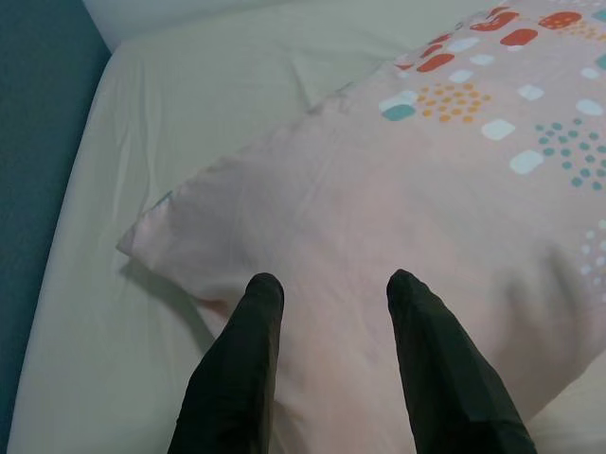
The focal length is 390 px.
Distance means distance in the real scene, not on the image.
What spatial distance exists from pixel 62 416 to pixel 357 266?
0.333 m

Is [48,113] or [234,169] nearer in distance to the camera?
[234,169]

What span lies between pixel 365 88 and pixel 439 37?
134 millimetres

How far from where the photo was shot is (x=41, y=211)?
0.497 m

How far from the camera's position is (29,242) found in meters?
0.467

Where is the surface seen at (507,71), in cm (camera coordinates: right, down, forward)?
(16.2, -13.0, 32.3)

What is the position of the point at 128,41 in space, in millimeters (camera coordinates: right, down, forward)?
(-375, -388, 804)

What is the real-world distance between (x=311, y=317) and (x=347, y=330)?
0.078ft

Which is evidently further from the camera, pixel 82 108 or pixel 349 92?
pixel 82 108

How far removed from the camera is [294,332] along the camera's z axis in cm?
24.0

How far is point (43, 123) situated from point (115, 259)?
0.250 meters

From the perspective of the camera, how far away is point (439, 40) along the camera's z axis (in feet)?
1.321

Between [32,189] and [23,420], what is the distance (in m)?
0.272

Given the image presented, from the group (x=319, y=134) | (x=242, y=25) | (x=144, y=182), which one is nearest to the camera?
(x=319, y=134)

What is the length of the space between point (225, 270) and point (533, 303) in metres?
0.210

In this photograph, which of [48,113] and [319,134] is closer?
[319,134]

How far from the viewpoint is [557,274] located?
24.4 centimetres

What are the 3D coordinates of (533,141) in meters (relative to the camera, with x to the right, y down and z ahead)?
(0.158, -0.062, 0.278)

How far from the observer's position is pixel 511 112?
0.294 m

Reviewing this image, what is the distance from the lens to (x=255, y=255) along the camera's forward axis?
278 mm

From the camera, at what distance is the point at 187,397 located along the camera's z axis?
0.064 meters

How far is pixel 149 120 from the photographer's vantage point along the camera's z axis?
624 mm

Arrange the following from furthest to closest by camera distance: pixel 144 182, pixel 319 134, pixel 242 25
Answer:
pixel 242 25 → pixel 144 182 → pixel 319 134
